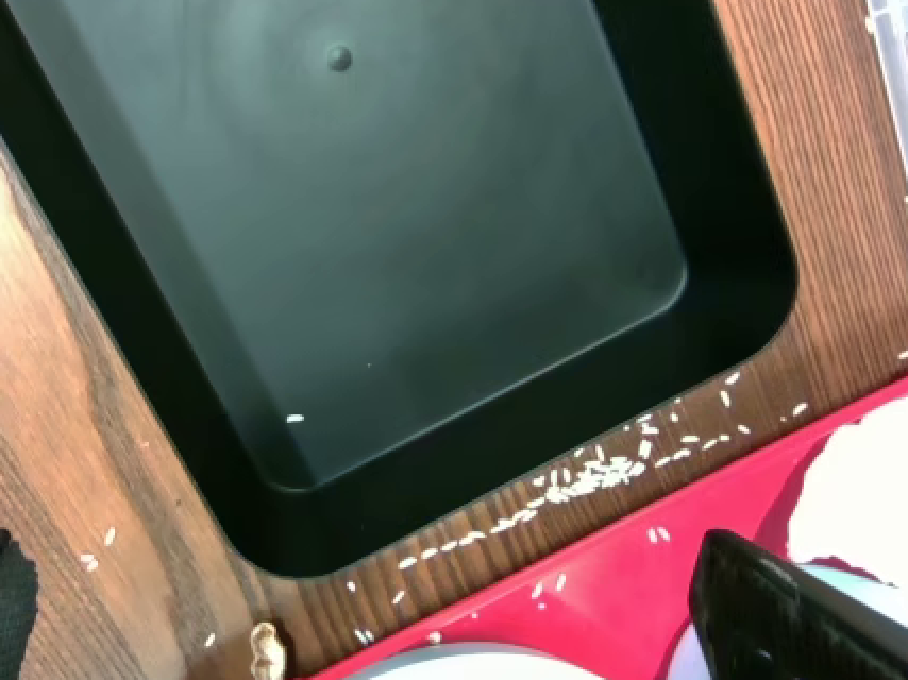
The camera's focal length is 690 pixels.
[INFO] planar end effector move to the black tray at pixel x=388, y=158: 9 millimetres to the right / 22 millimetres up
